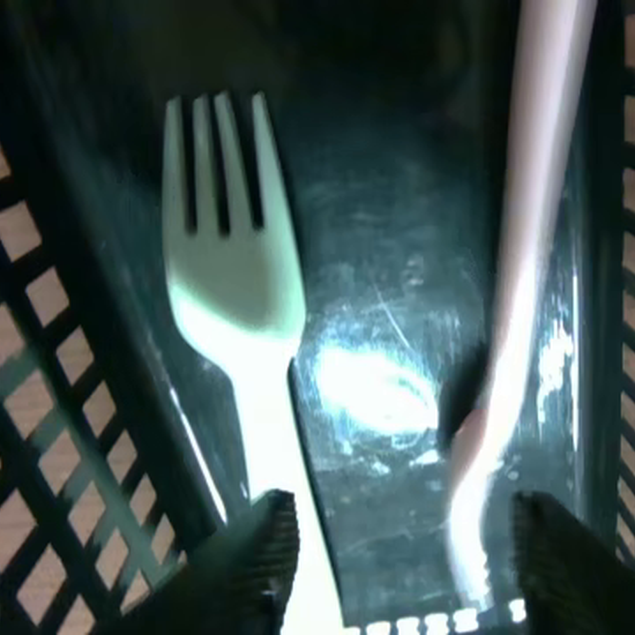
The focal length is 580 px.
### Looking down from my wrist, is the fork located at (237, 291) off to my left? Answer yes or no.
Yes

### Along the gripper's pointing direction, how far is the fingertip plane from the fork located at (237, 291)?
Roughly 0.032 m

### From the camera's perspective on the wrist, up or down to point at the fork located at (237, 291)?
Up

